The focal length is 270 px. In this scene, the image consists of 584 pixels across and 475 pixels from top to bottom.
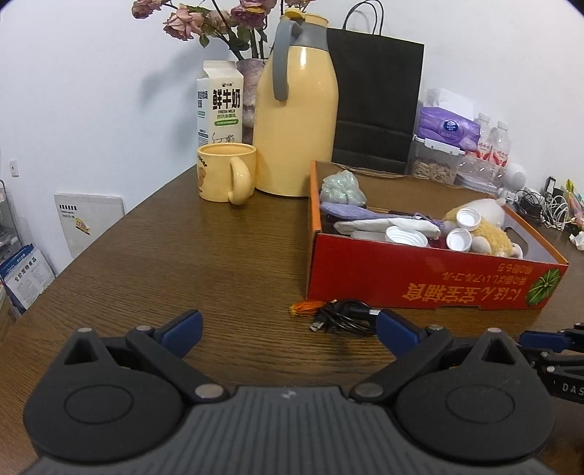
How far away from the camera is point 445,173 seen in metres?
0.50

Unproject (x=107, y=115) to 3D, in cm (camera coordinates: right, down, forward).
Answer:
(-57.3, -40.3, 64.3)

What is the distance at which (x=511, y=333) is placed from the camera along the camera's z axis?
204mm

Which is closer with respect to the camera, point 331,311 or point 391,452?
point 391,452

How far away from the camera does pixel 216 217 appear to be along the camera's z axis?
0.37 meters

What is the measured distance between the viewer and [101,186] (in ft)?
2.54

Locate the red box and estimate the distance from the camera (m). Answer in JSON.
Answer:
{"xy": [420, 285], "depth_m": 0.219}

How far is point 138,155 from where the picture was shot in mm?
704

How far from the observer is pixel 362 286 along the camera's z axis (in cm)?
22.4

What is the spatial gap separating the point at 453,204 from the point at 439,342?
1.345ft

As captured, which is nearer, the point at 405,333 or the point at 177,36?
the point at 405,333

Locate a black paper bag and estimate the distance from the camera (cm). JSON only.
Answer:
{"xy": [376, 95], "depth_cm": 46.6}

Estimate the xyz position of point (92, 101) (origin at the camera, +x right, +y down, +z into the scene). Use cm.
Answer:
(-63.7, -46.3, 61.7)

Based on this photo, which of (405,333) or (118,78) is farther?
(118,78)

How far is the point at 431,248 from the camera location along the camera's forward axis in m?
0.20

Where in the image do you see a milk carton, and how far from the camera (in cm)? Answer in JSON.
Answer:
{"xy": [220, 104], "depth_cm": 45.0}

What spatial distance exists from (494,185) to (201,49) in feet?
2.75

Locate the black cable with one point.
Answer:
[345, 316]

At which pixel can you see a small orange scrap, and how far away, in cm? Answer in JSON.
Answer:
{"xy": [305, 308], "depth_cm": 22.2}

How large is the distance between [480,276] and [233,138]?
18.78 inches

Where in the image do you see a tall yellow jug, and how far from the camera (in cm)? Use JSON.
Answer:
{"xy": [296, 110], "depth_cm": 37.2}

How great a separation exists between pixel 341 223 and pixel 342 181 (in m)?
0.10

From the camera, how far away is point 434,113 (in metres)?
0.45
